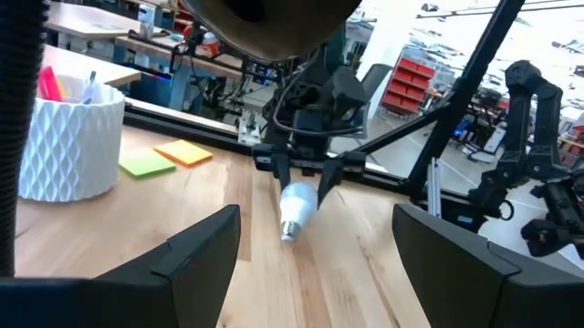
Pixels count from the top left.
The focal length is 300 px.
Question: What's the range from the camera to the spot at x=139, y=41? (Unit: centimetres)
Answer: It's roughly 190.0 cm from the lens.

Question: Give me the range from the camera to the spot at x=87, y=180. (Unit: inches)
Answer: 13.4 in.

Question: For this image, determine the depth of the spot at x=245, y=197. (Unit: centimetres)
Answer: It's roughly 48.1 cm from the lens.

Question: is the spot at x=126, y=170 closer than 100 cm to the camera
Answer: yep

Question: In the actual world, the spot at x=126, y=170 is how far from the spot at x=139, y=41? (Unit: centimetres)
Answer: Just about 184.0 cm.

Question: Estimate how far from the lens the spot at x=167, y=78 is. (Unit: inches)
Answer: About 78.2 in from the camera.

